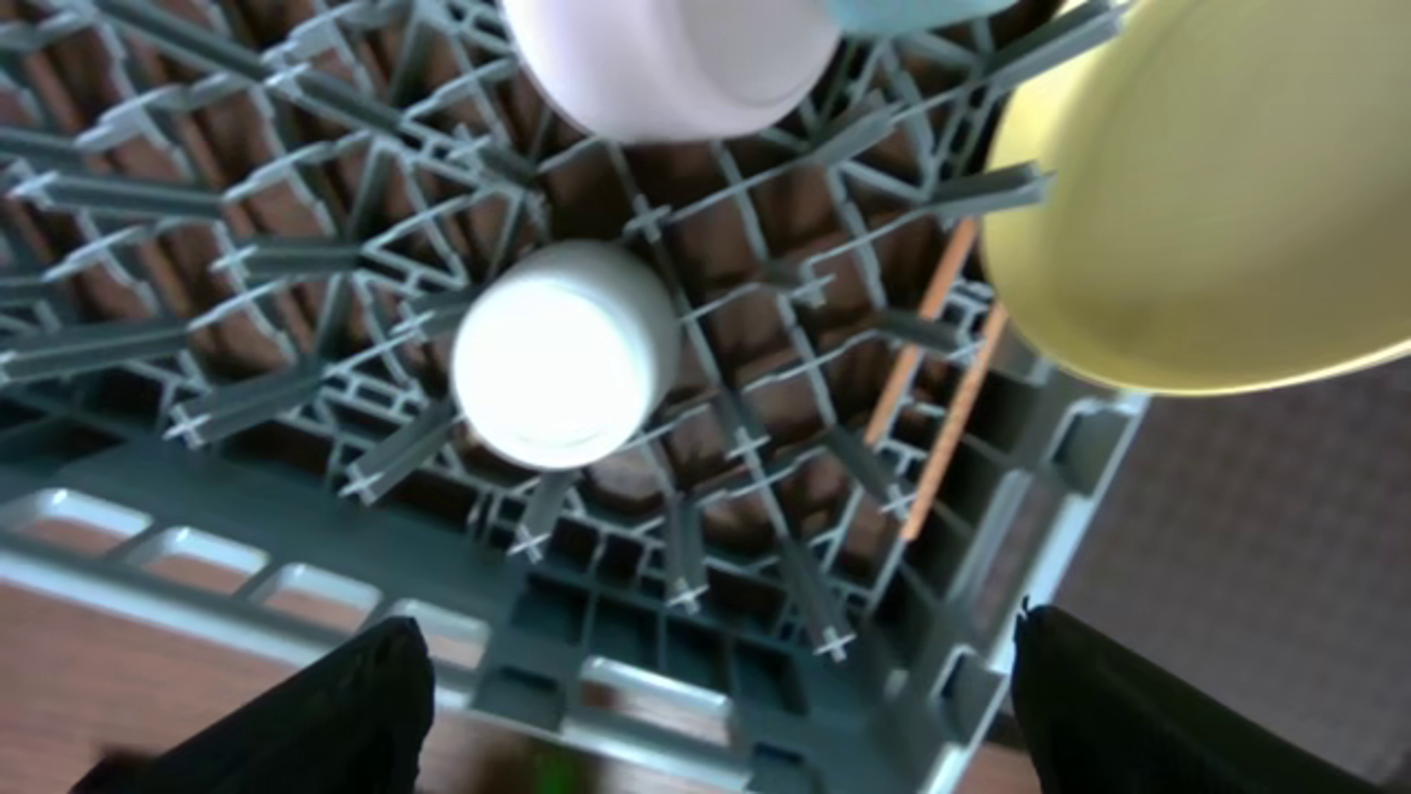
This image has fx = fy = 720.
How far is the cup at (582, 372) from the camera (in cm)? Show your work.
True size: about 5.6 cm
Edges: (494, 284), (641, 431)
Size in pixels = sqrt((641 - 494)^2 + (431 - 284)^2) = 208 px
Depth = focal length * true size / size in pixels = 720 * 5.6 / 208 = 19.4 cm
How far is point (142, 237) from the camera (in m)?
0.273
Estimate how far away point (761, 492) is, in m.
0.306
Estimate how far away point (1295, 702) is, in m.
0.364
